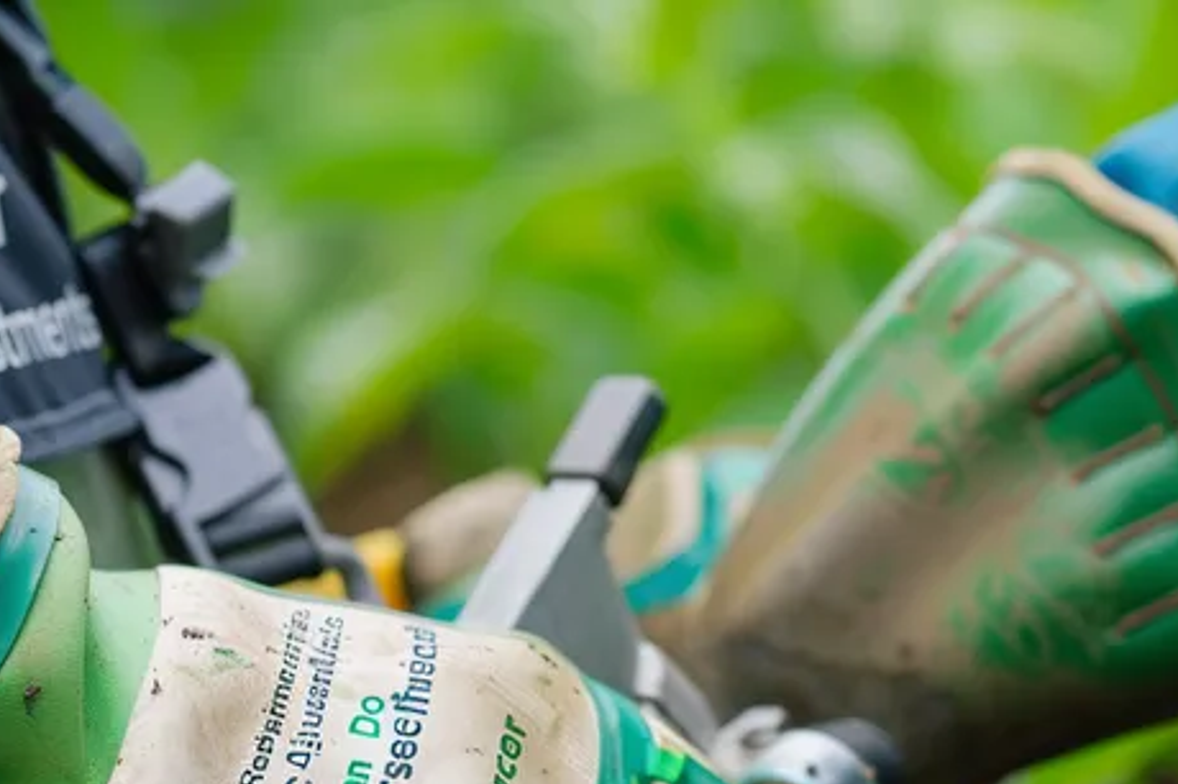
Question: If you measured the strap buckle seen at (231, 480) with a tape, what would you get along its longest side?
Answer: Approx. 9 cm

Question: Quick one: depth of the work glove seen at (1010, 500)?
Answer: Approx. 108 cm

